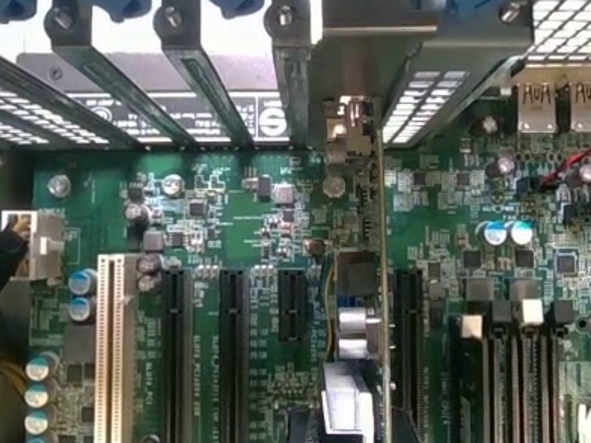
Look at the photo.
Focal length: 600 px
What's the depth to the spot at (68, 67)?
A: 0.060 m
B: 0.029 m
C: 0.126 m
C
Work out how far the spot at (281, 88) is from the camera's viewpoint.
A: 0.136 m
B: 0.066 m
A
What's the straight distance from the spot at (281, 88) over to the spot at (169, 213)?
A: 0.094 m
B: 0.056 m
A
